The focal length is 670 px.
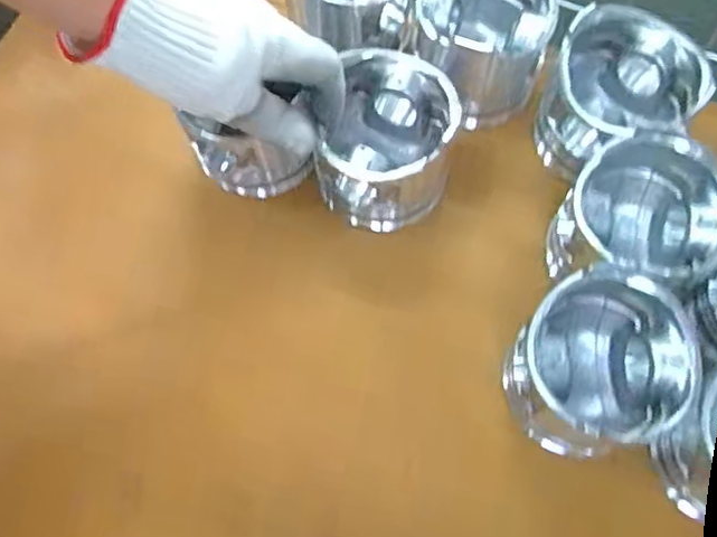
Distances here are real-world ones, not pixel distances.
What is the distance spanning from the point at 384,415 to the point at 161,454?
0.450ft

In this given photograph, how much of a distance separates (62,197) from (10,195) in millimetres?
35

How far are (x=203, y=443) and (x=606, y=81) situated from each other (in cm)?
35.4

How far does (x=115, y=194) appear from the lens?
0.48 m

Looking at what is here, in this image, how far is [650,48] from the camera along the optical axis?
1.385 feet

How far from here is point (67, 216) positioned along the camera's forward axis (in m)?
0.47

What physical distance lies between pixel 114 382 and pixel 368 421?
0.531 feet

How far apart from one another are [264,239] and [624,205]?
0.776ft

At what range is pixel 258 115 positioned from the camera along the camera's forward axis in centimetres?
36.5

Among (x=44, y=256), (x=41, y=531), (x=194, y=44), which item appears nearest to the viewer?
(x=194, y=44)

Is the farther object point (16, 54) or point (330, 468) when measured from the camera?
point (16, 54)

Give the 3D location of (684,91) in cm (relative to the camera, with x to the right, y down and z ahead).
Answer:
(20.7, -11.3, 42.7)

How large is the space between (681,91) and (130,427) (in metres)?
0.41

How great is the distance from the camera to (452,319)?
0.43 m

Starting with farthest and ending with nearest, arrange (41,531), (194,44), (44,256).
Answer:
(44,256) > (41,531) > (194,44)

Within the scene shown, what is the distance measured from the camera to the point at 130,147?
482 millimetres

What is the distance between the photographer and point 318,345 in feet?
1.43

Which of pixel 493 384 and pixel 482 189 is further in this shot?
pixel 482 189

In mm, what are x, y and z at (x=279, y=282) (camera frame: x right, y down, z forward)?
(-53, 9, 451)

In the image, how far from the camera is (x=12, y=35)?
1.572 feet

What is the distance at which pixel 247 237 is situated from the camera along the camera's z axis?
46.2cm

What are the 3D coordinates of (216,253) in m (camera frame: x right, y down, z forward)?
(-0.097, -0.010, 0.461)

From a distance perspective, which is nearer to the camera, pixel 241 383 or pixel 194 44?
pixel 194 44
